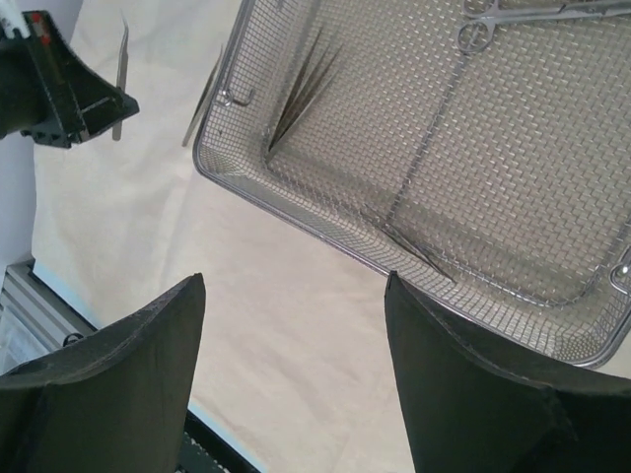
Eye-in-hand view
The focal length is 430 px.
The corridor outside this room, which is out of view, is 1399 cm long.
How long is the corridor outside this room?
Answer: The corridor is 1399 cm long.
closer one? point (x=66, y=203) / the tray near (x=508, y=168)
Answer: tray near (x=508, y=168)
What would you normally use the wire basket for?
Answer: Holding instruments
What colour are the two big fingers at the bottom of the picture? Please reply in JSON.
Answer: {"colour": "black"}
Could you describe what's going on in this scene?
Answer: A wire mesh basket holding several slender metal instruments sits on a surface with a pale covering. At the upper left, a dark robotic gripper is near a thin metal tool, and another lies on the covering beside the basket. Two dark gripper fingers reach in from the bottom of the view.
